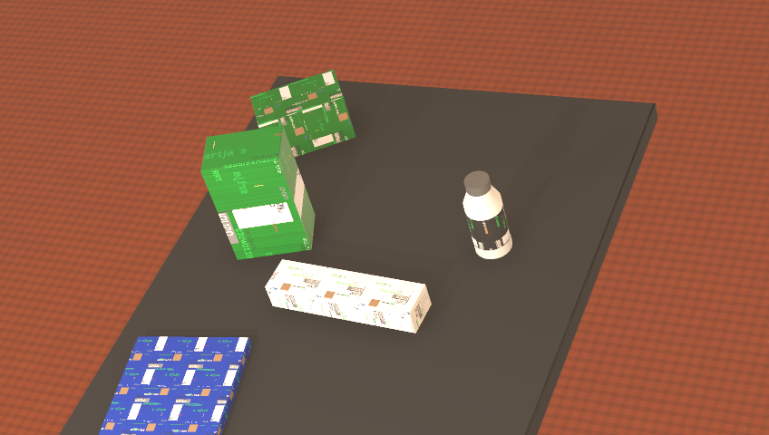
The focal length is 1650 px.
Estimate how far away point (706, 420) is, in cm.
257.3
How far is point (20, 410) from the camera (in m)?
2.930
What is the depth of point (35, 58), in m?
3.713
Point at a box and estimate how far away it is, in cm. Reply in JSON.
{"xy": [306, 112], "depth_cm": 216.0}
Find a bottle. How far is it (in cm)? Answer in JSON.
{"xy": [486, 217], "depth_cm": 193.5}
